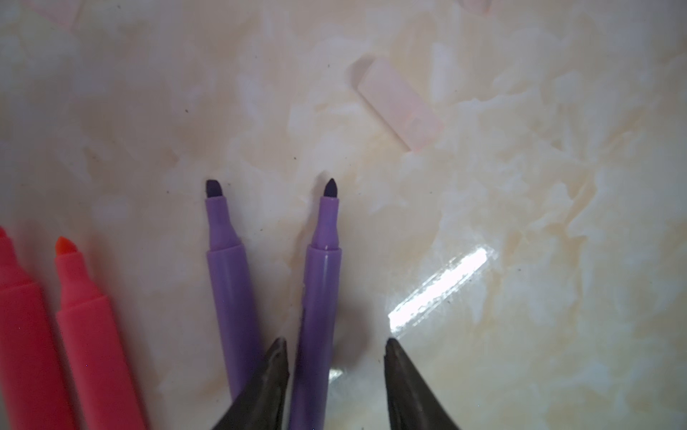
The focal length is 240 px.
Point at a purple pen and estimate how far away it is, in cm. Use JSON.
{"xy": [321, 297], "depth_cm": 9.5}
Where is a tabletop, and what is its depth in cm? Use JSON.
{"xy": [557, 223], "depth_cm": 10.9}
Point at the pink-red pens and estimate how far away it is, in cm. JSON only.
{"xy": [88, 335], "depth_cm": 9.7}
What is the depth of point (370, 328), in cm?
10.9
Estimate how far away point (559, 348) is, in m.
0.11
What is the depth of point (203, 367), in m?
0.11
